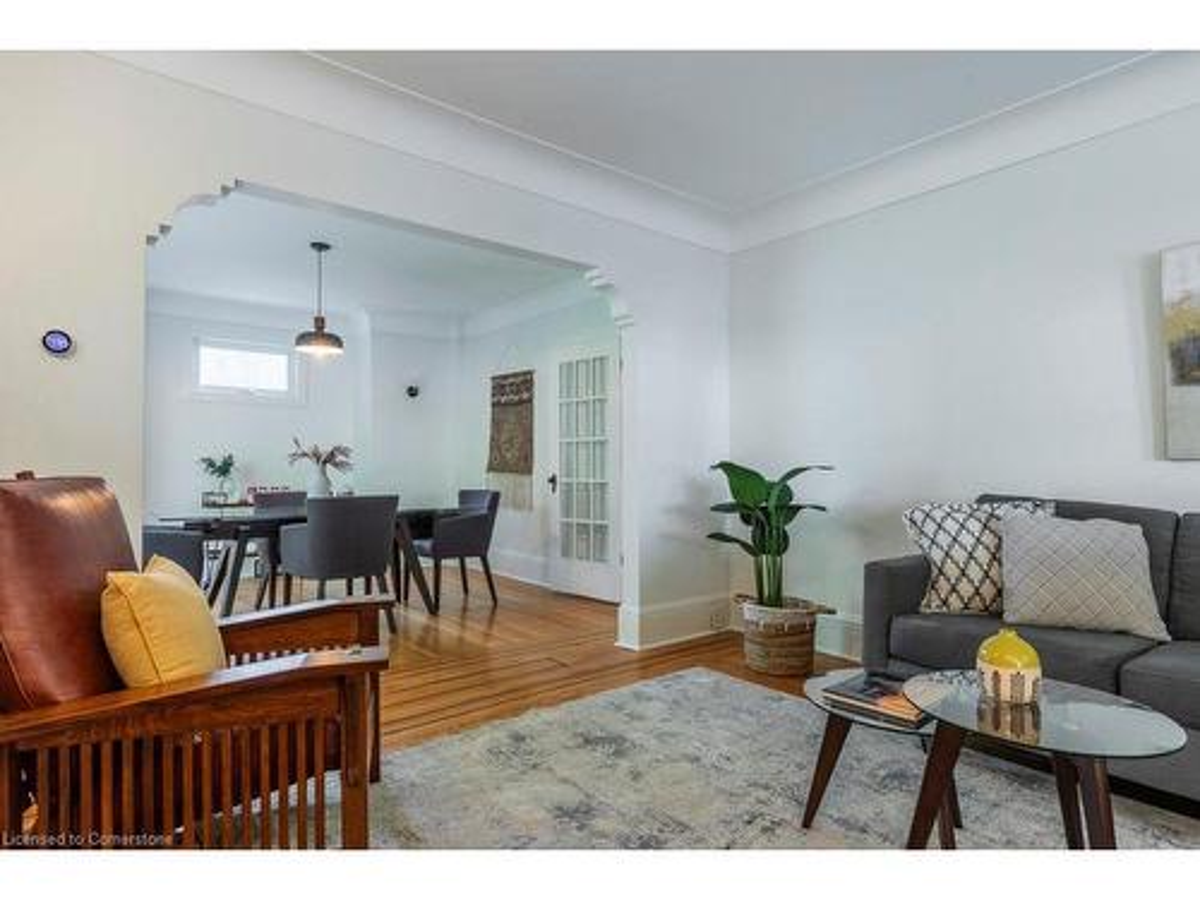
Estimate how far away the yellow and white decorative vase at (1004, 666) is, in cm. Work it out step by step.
Endpoints: (1009, 628), (1009, 704)
Real size: about 17.4 cm
Size in the image = 704 - 628 = 76 px
Focal length: about 680 px
Depth = focal length * real size / size in the image = 680 * 17.4 / 76 = 155.7 cm
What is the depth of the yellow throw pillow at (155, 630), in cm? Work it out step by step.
Endpoints: (152, 556), (189, 679)
Real size: about 27.1 cm
Size in the image = sqrt((189 - 152)^2 + (679 - 556)^2) = 128 px
Depth = focal length * real size / size in the image = 680 * 27.1 / 128 = 144.0 cm
